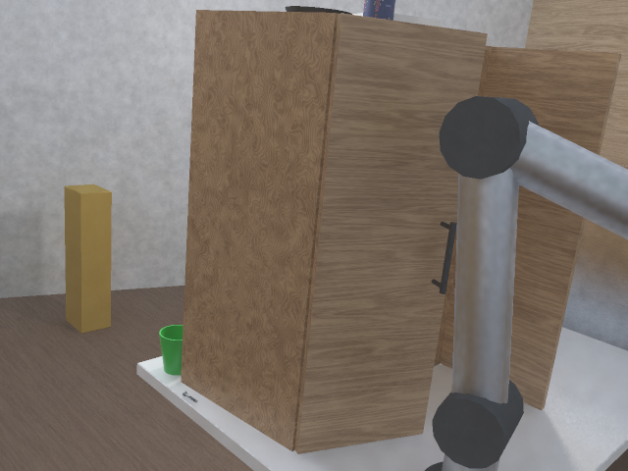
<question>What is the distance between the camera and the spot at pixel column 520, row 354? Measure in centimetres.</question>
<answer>125.7 centimeters</answer>
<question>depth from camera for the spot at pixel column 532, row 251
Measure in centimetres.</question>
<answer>121.1 centimeters</answer>
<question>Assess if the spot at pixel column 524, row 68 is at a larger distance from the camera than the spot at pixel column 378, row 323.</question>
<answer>Yes</answer>
